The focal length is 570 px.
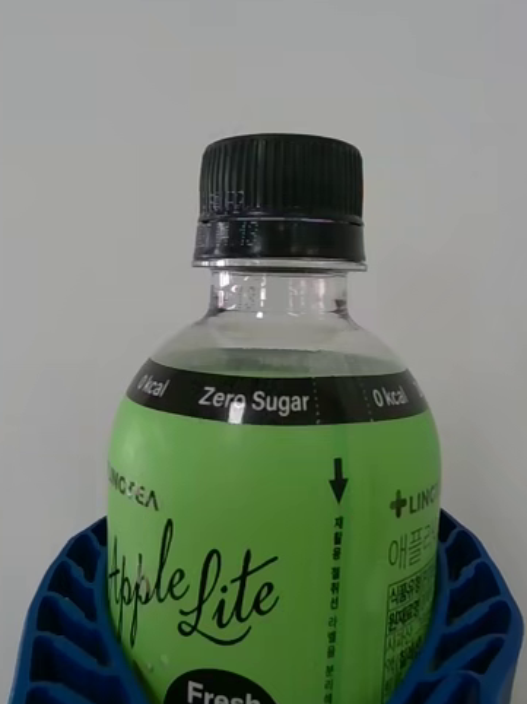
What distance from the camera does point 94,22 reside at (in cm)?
25.9

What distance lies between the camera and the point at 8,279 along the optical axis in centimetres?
27.9

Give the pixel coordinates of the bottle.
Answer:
[273,506]

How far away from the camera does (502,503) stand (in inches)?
9.49

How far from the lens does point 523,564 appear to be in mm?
243

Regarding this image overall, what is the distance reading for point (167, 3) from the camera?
25.4 centimetres

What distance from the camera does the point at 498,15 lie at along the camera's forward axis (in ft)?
0.75

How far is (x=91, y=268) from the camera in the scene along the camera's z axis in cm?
27.1

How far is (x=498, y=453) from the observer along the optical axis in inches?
9.47
